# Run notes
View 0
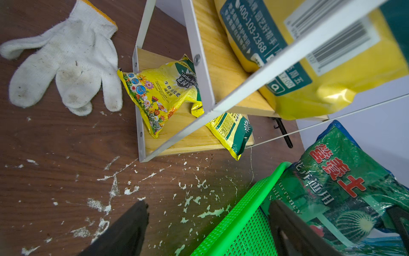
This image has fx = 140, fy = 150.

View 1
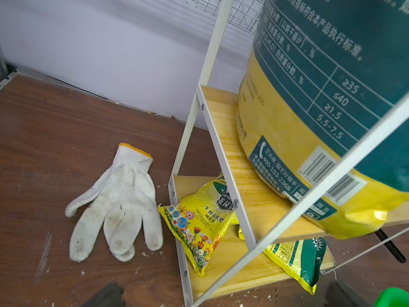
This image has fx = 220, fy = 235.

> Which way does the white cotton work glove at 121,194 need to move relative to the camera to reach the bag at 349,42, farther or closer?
Closer.
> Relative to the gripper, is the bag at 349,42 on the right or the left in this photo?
Right.
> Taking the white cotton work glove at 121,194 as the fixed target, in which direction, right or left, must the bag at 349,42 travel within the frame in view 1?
Left.
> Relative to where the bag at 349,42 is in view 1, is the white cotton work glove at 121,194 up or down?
Down.
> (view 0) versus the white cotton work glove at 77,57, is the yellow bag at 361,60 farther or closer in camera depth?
Closer.
